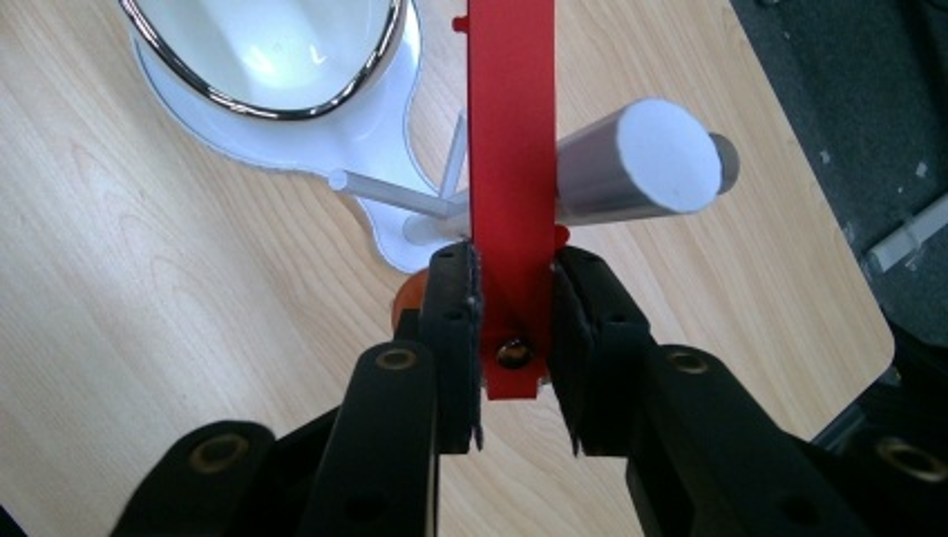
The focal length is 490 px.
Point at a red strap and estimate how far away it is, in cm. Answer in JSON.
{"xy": [510, 79], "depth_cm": 8.8}
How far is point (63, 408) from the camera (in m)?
0.28
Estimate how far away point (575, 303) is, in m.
0.08
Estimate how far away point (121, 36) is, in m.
0.28
